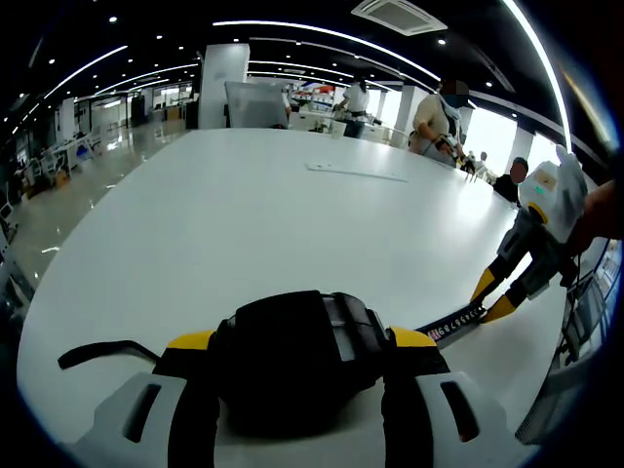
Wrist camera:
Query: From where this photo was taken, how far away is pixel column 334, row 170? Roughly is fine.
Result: 49 centimeters
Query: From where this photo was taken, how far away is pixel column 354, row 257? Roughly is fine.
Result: 24 centimeters
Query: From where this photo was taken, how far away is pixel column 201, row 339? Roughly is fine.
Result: 8 centimeters
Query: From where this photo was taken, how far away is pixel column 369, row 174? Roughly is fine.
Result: 51 centimeters
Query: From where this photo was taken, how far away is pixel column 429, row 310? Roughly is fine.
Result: 18 centimeters
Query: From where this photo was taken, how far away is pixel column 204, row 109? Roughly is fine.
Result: 281 centimeters
